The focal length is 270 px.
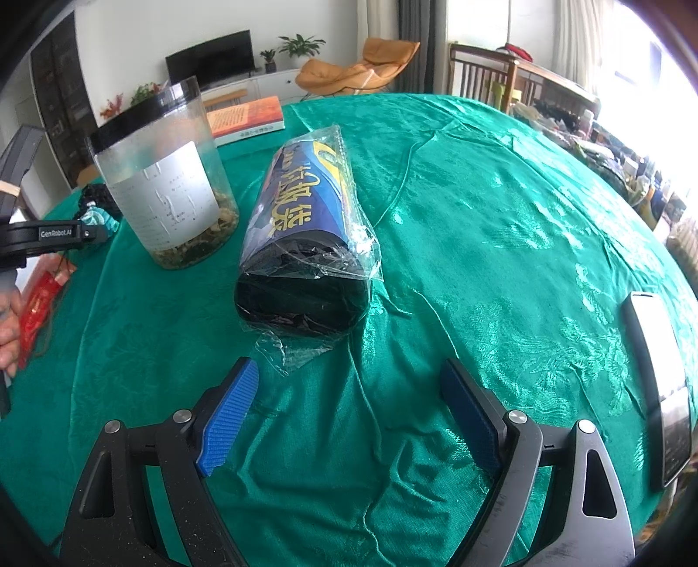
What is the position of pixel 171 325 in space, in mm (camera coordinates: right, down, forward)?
(-107, 22, 140)

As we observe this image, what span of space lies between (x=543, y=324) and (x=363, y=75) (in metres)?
1.774

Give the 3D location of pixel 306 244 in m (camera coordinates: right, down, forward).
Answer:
(-0.015, -0.017, 0.104)

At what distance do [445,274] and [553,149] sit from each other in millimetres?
408

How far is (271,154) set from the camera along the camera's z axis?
0.269 m

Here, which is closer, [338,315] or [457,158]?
[338,315]

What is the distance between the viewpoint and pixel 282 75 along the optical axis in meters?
1.880

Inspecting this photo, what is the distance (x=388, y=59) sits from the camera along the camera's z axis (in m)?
1.451

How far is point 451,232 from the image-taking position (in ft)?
0.574

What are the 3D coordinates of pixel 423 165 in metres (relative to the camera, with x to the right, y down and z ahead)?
(0.077, -0.120, 0.236)

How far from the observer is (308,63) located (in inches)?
58.84

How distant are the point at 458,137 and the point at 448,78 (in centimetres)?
215.8

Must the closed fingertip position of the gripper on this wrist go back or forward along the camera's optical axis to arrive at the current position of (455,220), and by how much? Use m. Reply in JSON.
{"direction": "forward", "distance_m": 0.053}

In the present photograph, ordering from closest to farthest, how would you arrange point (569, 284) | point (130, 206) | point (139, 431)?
point (139, 431) < point (130, 206) < point (569, 284)

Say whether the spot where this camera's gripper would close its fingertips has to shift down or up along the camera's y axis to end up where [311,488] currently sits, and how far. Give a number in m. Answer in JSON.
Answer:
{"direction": "down", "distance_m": 0.048}

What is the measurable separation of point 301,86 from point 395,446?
2.073 m

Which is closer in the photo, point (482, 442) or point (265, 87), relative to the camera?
point (482, 442)

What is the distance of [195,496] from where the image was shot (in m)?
0.040

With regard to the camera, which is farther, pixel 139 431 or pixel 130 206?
pixel 130 206

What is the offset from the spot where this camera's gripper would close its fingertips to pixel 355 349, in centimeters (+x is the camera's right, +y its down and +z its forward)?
(0.4, -0.7, 0.1)

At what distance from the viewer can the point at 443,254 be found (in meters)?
0.163

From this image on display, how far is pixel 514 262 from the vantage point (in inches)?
6.21

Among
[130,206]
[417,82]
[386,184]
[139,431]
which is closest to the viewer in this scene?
[139,431]

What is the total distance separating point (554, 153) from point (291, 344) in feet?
1.549

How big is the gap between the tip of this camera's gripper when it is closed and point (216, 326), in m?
0.075

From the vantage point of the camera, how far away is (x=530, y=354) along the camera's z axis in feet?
0.398
